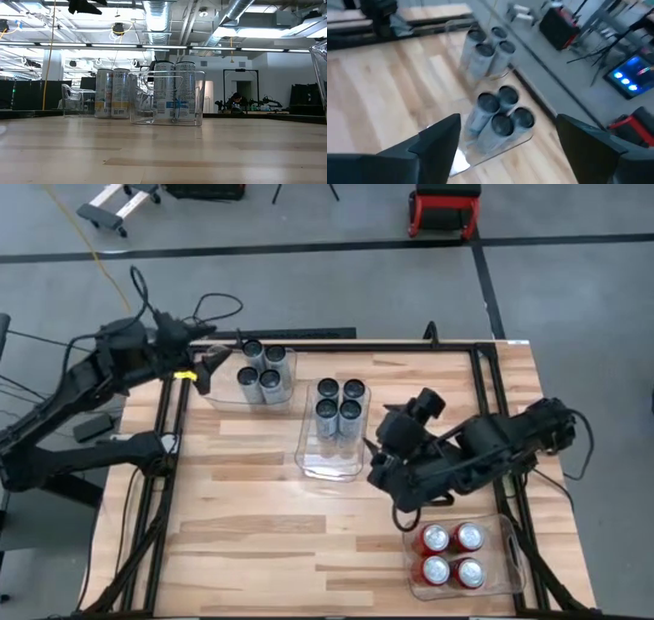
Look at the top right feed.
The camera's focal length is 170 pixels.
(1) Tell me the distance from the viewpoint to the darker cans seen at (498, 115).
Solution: roughly 36.0 cm
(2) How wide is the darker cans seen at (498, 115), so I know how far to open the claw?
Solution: roughly 5.2 cm
